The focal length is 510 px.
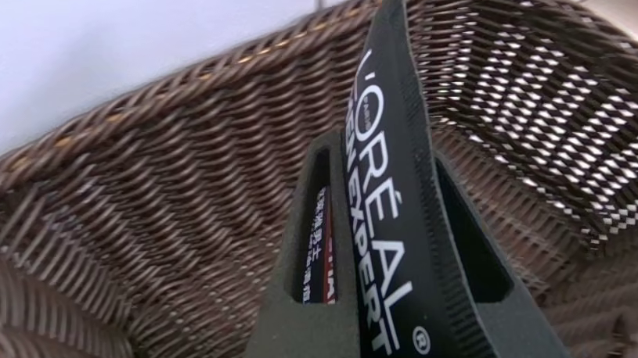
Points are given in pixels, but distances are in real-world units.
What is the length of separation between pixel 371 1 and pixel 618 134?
5.61 inches

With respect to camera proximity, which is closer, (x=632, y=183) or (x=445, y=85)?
(x=632, y=183)

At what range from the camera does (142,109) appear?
19.9 centimetres

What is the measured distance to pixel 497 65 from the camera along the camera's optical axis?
0.936 ft

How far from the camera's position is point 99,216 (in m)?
0.21

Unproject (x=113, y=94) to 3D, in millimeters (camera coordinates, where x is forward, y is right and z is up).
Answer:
(203, -82, 34)

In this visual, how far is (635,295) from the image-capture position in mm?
185

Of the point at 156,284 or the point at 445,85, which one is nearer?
the point at 156,284

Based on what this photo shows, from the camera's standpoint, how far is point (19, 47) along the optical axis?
168 millimetres

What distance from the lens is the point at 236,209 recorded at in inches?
10.46

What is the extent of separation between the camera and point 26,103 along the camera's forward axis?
0.599ft

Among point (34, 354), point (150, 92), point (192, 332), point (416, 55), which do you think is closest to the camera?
point (34, 354)

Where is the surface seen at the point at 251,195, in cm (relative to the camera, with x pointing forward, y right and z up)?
(26.7, -3.5, -0.8)

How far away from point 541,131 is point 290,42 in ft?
0.51

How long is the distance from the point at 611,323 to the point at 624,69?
0.427 feet

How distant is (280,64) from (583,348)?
16.5 cm

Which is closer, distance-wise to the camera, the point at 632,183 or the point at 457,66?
the point at 632,183

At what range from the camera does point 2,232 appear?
0.18 metres

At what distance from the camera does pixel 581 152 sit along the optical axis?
0.883 ft

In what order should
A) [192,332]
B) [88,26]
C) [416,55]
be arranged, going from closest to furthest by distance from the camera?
1. [88,26]
2. [192,332]
3. [416,55]

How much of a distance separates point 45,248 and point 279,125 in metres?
0.12

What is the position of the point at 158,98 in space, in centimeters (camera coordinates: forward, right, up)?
(20.3, -6.4, 3.2)

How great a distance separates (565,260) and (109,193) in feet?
0.76
